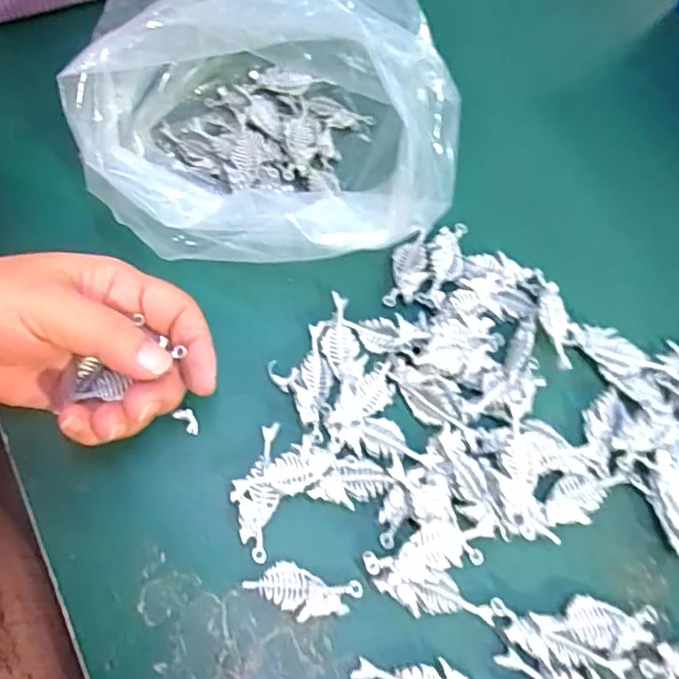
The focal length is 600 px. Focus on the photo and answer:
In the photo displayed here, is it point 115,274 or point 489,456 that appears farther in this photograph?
point 489,456

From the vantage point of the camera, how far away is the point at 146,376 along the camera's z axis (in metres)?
0.240

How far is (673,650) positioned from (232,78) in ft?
1.168

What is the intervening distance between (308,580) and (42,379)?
5.66 inches

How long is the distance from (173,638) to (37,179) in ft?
0.808

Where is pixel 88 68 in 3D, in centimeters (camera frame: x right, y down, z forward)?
(-10.8, -11.7, 23.8)

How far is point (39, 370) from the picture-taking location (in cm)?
25.3

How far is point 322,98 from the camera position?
36.1cm

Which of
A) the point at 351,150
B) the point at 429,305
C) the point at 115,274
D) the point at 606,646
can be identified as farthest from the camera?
the point at 351,150

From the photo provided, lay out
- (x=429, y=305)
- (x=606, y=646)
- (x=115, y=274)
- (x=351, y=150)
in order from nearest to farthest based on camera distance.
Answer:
(x=115, y=274) → (x=606, y=646) → (x=429, y=305) → (x=351, y=150)

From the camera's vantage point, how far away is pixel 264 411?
29.4cm

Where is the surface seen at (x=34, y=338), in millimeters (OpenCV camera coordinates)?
(-120, -1, 224)

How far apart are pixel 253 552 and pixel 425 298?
0.490 ft

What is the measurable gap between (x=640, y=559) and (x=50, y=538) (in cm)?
26.1

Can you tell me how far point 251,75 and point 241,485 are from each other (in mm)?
241

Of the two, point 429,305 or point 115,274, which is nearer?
point 115,274

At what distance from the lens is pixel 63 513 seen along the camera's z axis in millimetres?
261

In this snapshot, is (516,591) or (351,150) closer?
(516,591)

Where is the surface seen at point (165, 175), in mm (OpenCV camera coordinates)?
(-90, -84, 291)

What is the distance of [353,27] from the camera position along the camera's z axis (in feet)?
0.731

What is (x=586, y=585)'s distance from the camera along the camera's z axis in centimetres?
29.6

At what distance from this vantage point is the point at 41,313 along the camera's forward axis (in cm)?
22.2

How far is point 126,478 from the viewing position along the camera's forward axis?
10.77 inches
